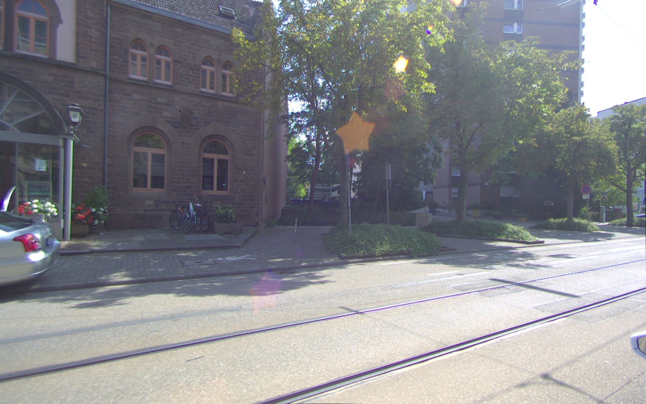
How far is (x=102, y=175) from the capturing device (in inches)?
460

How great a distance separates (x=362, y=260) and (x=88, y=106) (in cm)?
1037

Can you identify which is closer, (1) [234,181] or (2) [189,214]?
(2) [189,214]

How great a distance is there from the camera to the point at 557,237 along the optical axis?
646 inches

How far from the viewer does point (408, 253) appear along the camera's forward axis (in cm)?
1063

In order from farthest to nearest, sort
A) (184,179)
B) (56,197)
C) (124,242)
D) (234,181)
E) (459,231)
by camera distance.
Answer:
1. (459,231)
2. (234,181)
3. (184,179)
4. (56,197)
5. (124,242)

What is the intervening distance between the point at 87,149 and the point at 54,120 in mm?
2336

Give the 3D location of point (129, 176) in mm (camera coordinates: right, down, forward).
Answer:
(-7393, -1027, 12510)

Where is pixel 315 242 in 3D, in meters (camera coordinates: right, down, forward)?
(-0.36, 1.30, 11.80)

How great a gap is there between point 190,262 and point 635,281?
9.59m

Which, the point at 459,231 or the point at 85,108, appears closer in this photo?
the point at 85,108

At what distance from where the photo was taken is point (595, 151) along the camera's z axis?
25.5 m

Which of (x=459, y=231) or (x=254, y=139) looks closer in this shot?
(x=254, y=139)

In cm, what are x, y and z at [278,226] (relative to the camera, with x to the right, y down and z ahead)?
(-247, 109, 1739)

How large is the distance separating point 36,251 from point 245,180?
9.34 metres

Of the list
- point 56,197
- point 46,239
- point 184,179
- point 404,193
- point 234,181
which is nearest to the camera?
point 46,239

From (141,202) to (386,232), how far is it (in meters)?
9.12

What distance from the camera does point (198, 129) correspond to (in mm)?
13476

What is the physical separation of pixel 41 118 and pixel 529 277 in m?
14.7

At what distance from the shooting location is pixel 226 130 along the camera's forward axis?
14099mm

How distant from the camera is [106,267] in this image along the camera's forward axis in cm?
728

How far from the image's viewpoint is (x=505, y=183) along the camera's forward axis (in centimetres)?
4081

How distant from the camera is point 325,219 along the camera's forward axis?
19.4 m
